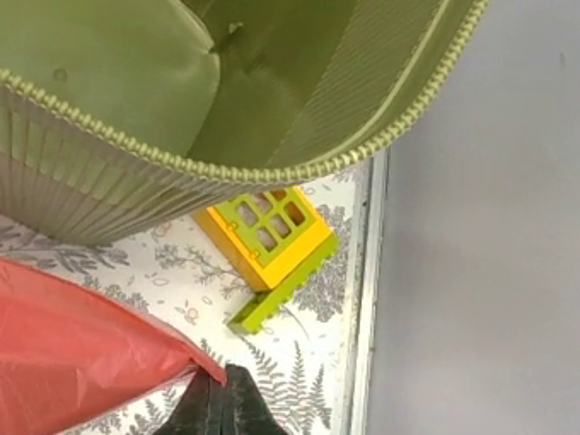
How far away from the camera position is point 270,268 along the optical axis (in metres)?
0.464

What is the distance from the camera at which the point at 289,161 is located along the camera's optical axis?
0.255 metres

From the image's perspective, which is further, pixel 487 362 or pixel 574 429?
pixel 487 362

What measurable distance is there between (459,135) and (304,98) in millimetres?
248

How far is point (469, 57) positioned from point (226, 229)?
0.765 feet

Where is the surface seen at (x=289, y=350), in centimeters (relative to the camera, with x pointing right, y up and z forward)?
(-0.1, -9.9, 49.5)

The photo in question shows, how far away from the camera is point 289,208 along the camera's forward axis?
48.6 cm

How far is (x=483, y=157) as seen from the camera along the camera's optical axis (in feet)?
1.636

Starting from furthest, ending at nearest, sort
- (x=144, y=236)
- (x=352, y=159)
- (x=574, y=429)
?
(x=144, y=236), (x=574, y=429), (x=352, y=159)

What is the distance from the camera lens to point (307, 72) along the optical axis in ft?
1.092

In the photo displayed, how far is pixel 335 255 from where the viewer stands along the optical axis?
1.719 feet

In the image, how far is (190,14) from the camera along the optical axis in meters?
0.501

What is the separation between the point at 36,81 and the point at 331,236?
8.99 inches

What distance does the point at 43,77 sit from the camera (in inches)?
17.56

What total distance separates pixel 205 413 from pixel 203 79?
0.413m

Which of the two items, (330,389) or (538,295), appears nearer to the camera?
(538,295)

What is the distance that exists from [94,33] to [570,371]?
375mm

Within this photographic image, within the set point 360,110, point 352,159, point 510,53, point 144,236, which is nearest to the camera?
point 352,159

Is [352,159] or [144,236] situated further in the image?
[144,236]

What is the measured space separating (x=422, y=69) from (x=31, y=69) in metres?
0.316

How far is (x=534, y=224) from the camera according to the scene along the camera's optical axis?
44.4cm

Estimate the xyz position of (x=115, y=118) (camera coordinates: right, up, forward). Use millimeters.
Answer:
(-121, 68, 462)

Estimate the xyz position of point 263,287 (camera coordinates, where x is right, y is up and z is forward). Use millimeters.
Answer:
(-19, -49, 470)
